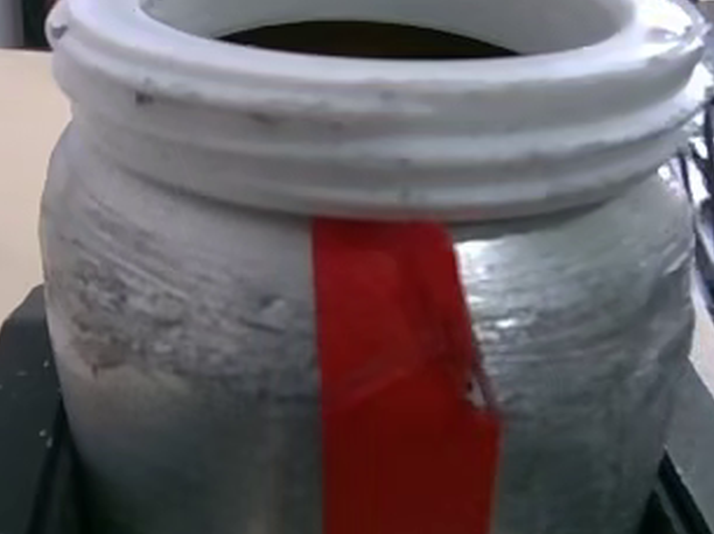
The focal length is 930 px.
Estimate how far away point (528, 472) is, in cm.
5.6
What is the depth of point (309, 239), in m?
0.054
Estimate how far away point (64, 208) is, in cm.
6.1
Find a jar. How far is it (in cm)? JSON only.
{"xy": [369, 304], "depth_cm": 5.4}
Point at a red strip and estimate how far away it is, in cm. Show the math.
Location: (411, 420)
Edge pixels: (326, 506), (492, 504)
Size in the image = √((492 − 326)² + (506 − 504)²) = 166 px
Real size ≈ 1.0 cm
Depth = focal length × real size / size in the image = 930 × 1.0 / 166 = 5.6 cm
